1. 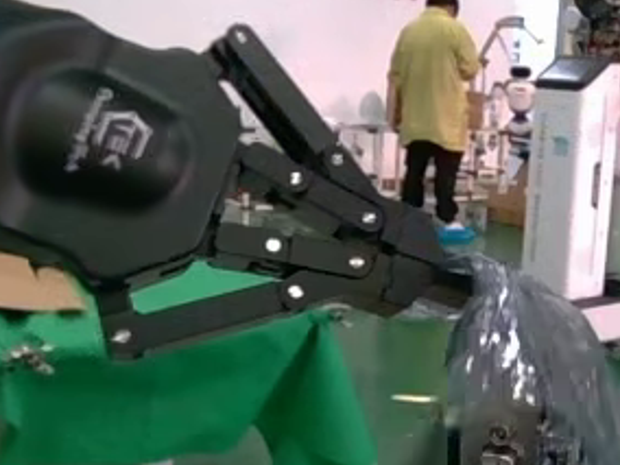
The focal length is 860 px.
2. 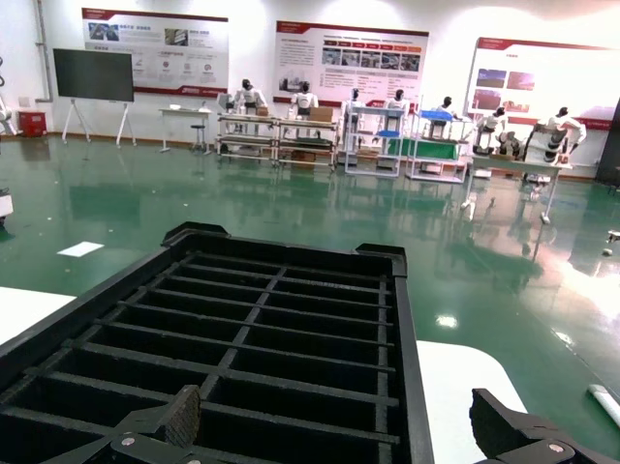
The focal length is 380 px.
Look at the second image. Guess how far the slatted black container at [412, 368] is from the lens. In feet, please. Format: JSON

{"value_ft": 1.0}

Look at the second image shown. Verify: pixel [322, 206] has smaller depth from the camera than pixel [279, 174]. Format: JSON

{"value": true}

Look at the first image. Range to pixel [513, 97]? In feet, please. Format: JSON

{"value_ft": 20.0}

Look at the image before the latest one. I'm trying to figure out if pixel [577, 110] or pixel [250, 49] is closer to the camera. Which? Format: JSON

{"value": "pixel [250, 49]"}

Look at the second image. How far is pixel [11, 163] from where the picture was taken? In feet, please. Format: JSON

{"value_ft": 15.9}

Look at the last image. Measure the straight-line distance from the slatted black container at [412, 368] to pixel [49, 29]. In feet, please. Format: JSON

{"value_ft": 27.3}

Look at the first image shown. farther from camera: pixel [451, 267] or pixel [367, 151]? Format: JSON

{"value": "pixel [367, 151]"}

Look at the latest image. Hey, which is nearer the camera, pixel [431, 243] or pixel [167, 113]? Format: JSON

{"value": "pixel [431, 243]"}

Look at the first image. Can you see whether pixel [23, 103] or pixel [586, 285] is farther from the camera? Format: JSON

{"value": "pixel [586, 285]"}

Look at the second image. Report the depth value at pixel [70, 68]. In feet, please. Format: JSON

{"value_ft": 20.6}

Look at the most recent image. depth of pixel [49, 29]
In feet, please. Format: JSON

{"value_ft": 20.8}

